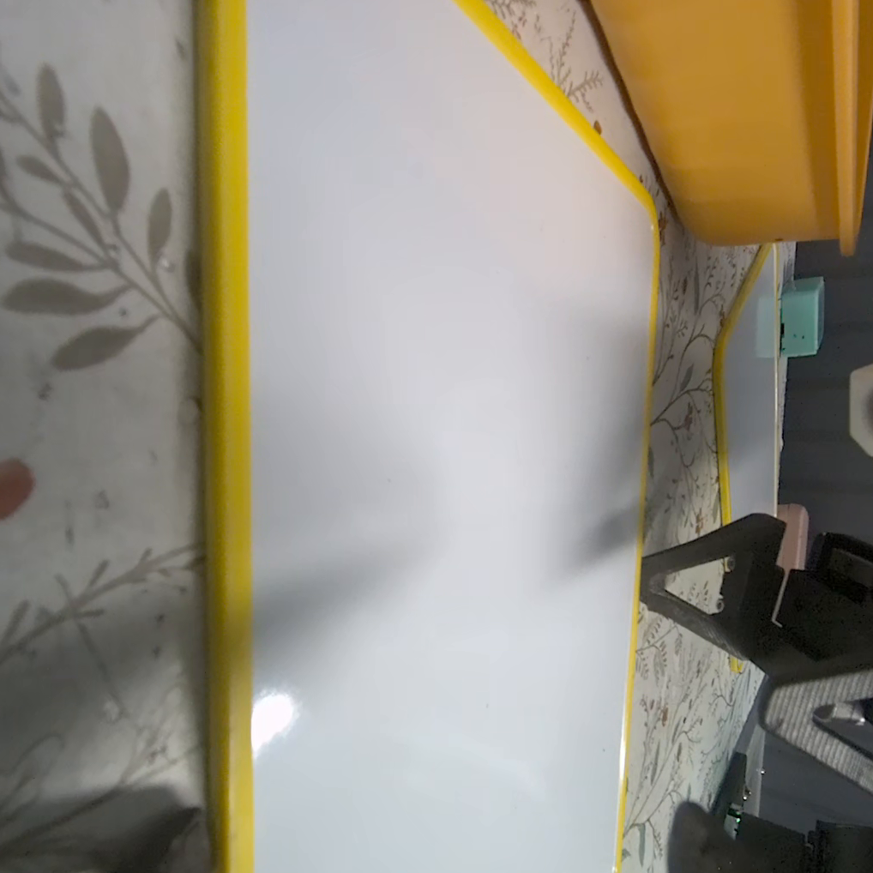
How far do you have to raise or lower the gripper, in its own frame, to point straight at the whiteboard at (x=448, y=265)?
7 cm up

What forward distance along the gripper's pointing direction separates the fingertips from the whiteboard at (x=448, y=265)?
9 cm

